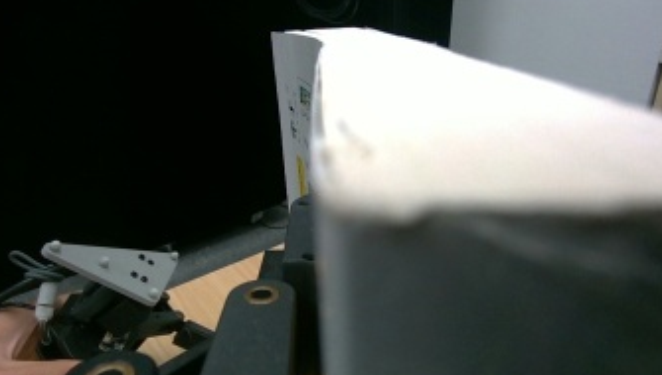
Question: How far into the scene is the spot at pixel (149, 310), counting from the camera (metres)? Answer in JSON.
Answer: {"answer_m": 0.29}

Question: i need the depth for the spot at pixel (449, 22)
Measure in metres. Answer in JSON.
Answer: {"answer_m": 1.39}

Question: From the camera, how far is the spot at pixel (269, 64) (metres)? Answer in JSON.
Answer: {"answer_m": 1.44}

